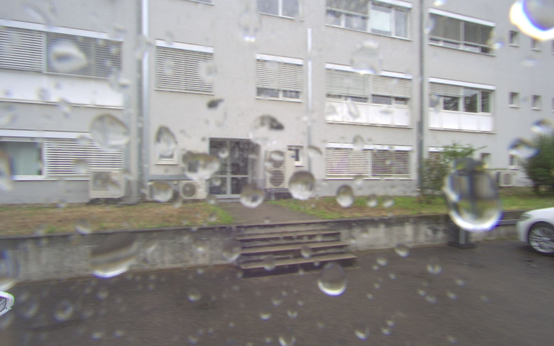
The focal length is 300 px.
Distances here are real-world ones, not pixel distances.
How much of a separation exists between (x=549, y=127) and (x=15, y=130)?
23562 millimetres

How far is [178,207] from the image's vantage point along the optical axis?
814 centimetres

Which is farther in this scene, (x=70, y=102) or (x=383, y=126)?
(x=383, y=126)

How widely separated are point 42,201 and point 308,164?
877cm

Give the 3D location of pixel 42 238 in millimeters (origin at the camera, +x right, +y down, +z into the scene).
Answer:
(-3424, 921, 4342)

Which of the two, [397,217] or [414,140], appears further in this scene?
[414,140]

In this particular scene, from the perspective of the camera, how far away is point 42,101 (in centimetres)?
913

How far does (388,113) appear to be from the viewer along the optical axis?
13.1 meters

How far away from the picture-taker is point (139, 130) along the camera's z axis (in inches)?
384

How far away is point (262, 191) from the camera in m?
11.1

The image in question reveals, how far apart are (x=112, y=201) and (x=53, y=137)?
2.67 meters

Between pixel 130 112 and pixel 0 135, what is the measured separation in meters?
3.55

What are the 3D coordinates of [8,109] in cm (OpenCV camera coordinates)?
(-782, -178, 876)

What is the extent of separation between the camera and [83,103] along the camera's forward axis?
949cm

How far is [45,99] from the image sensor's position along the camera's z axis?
9172 millimetres

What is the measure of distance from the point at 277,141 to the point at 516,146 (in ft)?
42.5

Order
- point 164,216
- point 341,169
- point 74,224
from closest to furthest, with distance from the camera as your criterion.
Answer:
point 74,224
point 164,216
point 341,169

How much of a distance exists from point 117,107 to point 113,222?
5617 mm

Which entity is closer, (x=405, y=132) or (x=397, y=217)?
(x=397, y=217)

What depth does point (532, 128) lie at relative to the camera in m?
15.7

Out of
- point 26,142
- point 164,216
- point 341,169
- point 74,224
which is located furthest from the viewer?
point 341,169

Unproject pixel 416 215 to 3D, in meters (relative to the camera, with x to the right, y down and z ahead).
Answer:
(3.09, 0.91, 6.57)

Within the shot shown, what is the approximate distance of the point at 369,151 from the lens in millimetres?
12641
